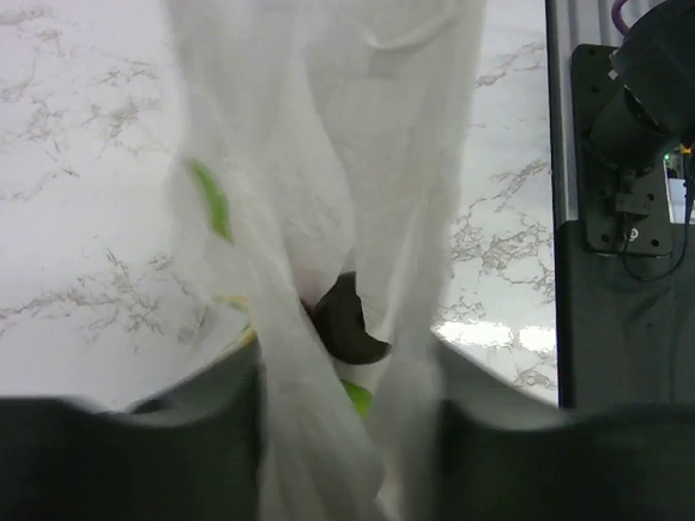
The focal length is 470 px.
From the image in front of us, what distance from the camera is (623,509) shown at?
0.03 meters

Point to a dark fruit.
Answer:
(346, 322)

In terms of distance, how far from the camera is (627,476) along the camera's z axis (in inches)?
1.29

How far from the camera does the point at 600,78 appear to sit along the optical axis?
415 mm

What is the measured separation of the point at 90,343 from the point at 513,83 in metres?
0.42

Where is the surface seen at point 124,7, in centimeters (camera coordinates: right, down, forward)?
(-21.2, -24.0, 44.1)

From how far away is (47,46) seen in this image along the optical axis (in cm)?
42.7

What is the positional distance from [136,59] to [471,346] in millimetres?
385

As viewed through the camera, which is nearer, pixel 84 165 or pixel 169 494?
pixel 169 494

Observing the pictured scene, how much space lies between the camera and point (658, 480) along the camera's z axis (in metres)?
0.03

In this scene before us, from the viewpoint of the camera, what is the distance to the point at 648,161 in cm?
36.7

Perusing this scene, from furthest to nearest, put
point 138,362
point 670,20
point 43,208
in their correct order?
point 43,208 → point 138,362 → point 670,20

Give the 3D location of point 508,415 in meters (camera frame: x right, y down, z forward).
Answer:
(0.025, 0.024, 0.072)

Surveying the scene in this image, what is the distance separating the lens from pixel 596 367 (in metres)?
0.35

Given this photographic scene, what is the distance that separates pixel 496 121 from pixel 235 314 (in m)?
0.28

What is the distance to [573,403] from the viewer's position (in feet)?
1.12

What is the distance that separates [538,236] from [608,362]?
0.357 ft

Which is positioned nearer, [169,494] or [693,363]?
[169,494]
